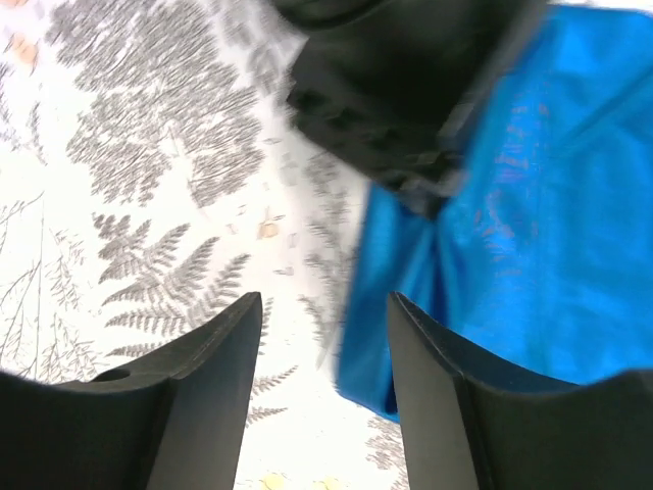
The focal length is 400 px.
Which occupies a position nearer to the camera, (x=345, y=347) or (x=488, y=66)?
(x=488, y=66)

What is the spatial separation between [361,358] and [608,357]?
0.507 feet

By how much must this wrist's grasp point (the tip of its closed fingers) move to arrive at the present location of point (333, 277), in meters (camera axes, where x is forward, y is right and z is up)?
(0.083, 0.005, 0.003)

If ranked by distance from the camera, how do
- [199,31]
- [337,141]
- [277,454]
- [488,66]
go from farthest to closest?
[277,454] > [199,31] > [337,141] > [488,66]

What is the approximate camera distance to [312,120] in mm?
151

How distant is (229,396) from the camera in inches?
3.82

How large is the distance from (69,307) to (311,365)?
0.144 metres

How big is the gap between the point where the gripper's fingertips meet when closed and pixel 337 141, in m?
0.059

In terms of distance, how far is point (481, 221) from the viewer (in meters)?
0.229

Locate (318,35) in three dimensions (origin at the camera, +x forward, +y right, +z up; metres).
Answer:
(0.109, -0.002, 0.059)

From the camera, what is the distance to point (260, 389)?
0.785 feet

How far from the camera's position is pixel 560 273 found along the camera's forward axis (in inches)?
9.28

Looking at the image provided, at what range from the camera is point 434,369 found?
0.080 m

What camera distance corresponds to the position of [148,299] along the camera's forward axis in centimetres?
23.0

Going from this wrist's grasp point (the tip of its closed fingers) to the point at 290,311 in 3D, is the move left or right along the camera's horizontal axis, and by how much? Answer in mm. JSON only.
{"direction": "left", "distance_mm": 20}

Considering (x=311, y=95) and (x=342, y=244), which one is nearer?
(x=311, y=95)

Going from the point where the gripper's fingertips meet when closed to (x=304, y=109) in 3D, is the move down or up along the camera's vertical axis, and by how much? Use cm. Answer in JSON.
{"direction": "up", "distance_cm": 7.3}

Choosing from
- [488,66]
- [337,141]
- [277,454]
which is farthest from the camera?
[277,454]

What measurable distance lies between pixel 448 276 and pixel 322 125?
0.399 ft

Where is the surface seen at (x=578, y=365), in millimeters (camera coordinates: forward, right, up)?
(243, 154, -71)

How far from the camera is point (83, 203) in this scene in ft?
0.728

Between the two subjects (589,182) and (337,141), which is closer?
(337,141)

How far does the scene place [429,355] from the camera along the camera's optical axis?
0.283ft

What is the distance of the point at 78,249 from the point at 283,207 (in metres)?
0.119

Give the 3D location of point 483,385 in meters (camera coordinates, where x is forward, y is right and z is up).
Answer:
(0.064, 0.025, -0.022)

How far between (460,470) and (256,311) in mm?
81

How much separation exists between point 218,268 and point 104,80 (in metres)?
0.119
